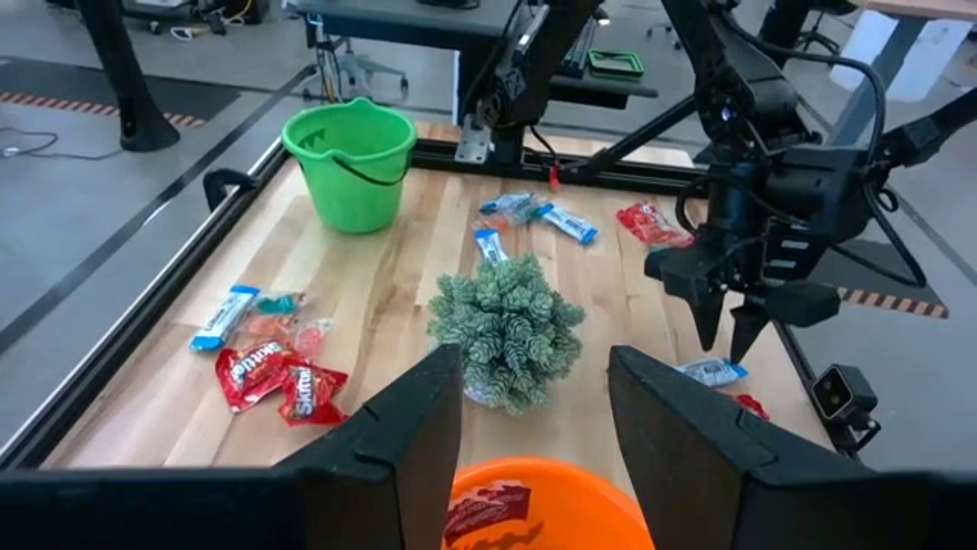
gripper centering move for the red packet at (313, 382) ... 7.1 inches to the left and 7.7 inches down
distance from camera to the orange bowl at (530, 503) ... 12.8 inches
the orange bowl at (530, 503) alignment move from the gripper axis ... 0.6 inches to the right and 7.6 inches down
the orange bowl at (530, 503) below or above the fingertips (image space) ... below
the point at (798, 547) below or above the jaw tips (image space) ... below
